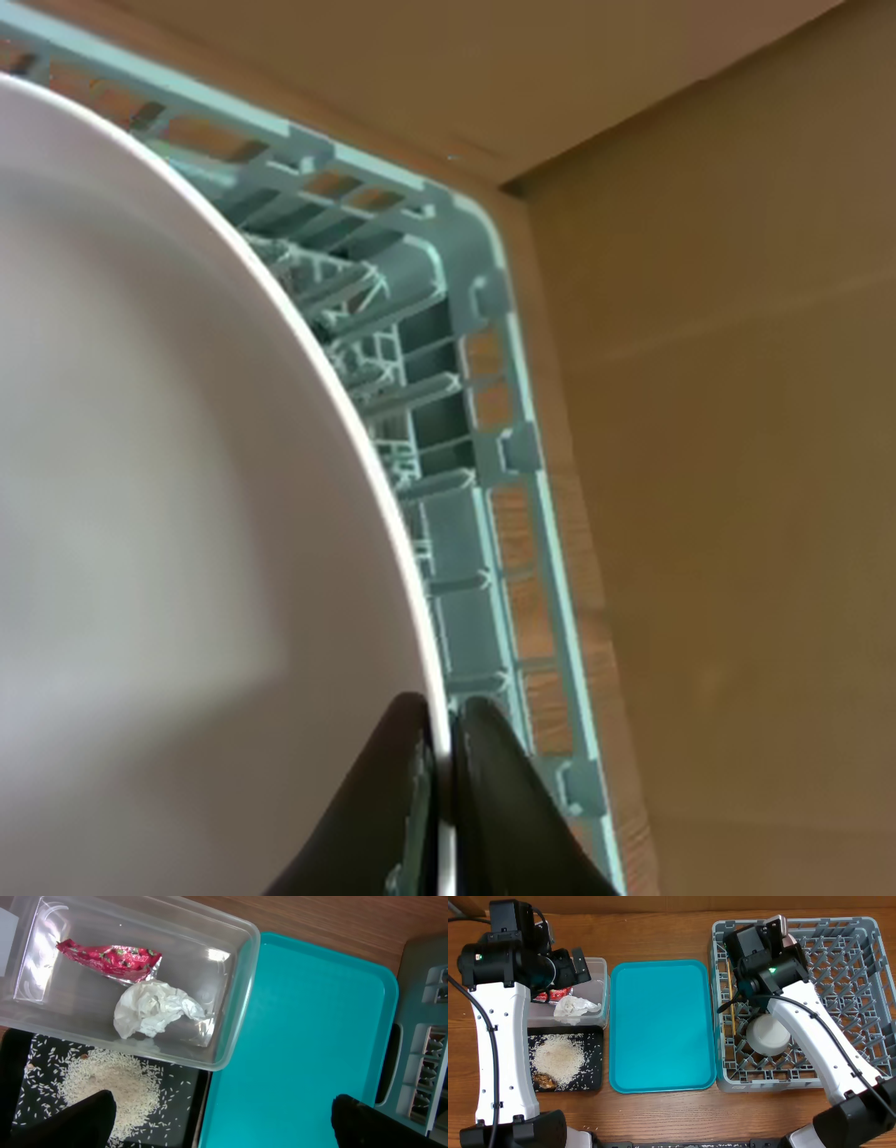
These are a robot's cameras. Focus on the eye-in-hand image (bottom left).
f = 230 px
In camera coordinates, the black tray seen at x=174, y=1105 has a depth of 365 millimetres.
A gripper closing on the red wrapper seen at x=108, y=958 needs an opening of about 42 millimetres.
